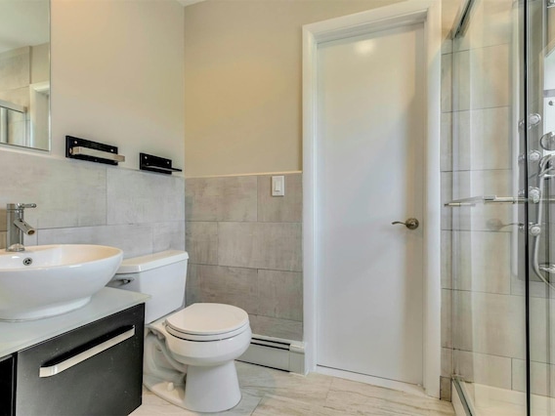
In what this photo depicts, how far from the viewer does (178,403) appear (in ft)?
4.82

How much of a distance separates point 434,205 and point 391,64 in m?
0.80

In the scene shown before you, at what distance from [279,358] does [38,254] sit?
134cm

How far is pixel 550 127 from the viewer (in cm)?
111

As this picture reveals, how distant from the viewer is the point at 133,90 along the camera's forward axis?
1.73m

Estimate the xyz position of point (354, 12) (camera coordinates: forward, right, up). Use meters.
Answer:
(1.64, 0.42, 1.08)

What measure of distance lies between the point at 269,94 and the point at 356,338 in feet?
5.06

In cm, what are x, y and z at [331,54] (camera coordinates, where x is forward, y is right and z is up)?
(176, 32, 91)

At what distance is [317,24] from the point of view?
1.71 metres

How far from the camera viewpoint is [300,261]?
5.82ft

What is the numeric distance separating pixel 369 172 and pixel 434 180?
331mm

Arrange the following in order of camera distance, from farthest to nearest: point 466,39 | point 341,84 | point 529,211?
point 341,84
point 466,39
point 529,211

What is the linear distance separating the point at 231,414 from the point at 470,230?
1439mm

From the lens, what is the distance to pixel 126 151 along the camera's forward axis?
1683 millimetres

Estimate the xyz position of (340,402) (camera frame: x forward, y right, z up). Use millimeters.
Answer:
(1511, 319, -982)

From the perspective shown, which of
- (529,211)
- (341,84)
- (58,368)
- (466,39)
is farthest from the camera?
(341,84)

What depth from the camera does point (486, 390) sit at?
1301 mm

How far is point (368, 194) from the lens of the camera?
1.69 m

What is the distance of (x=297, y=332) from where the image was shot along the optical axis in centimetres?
178

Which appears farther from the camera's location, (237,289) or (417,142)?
(237,289)

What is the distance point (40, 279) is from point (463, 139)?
1794 mm

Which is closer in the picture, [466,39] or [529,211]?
[529,211]

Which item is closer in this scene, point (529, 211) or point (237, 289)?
point (529, 211)
